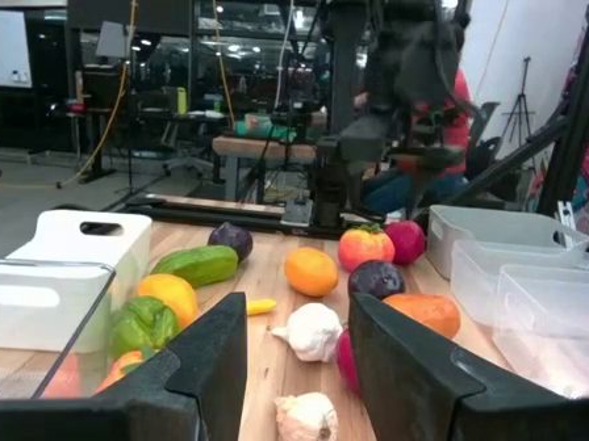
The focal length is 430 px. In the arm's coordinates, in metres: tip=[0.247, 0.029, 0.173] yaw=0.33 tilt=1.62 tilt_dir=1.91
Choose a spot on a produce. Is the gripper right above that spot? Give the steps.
Produce: pixel (305, 414)
Where the gripper would land: below the picture
Error right in the picture ≈ 0.033 m
Error up in the picture ≈ 0.149 m
Picture right, in the arm's axes = (cos(yaw), sin(yaw)) = (cos(0.33), sin(0.33)) = (0.946, 0.324)
Picture up, in the arm's axes = (-sin(yaw), cos(yaw)) = (-0.324, 0.946)
Move = error right · picture right + error up · picture up = 0.033 · (0.946, 0.324) + 0.149 · (-0.324, 0.946) = (-0.017, 0.152) m
Goal = tip + move = (0.247, 0.029) + (-0.017, 0.152) = (0.230, 0.181) m
Length of the move = √((-0.017)² + 0.152²) = 0.153 m
Lined up (within 0.02 m)? 0.153 ≥ 0.02, so no
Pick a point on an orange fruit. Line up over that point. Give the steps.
Orange fruit: pixel (312, 271)
Where the gripper would land: below the picture
Error right in the picture ≈ 0.064 m
Error up in the picture ≈ 0.393 m
Picture right, in the arm's axes = (cos(yaw), sin(yaw)) = (cos(0.33), sin(0.33)) = (0.946, 0.324)
Picture up, in the arm's axes = (-sin(yaw), cos(yaw)) = (-0.324, 0.946)
Move = error right · picture right + error up · picture up = 0.064 · (0.946, 0.324) + 0.393 · (-0.324, 0.946) = (-0.067, 0.393) m
Goal = tip + move = (0.247, 0.029) + (-0.067, 0.393) = (0.180, 0.422) m
Length of the move = √((-0.067)² + 0.393²) = 0.399 m
Lined up already (within 0.02 m)? 0.399 ≥ 0.02, so no
